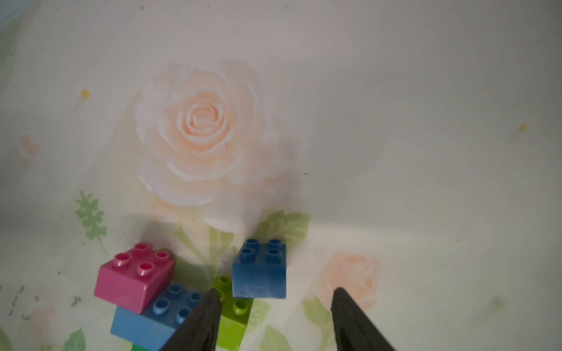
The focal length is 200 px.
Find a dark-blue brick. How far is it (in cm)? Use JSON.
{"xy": [258, 273], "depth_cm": 11.5}
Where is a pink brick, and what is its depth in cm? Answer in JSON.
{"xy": [134, 278], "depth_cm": 13.1}
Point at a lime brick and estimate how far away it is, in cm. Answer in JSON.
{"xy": [234, 316], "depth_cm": 13.0}
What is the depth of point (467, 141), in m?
0.137
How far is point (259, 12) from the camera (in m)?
0.135
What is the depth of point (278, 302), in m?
0.158
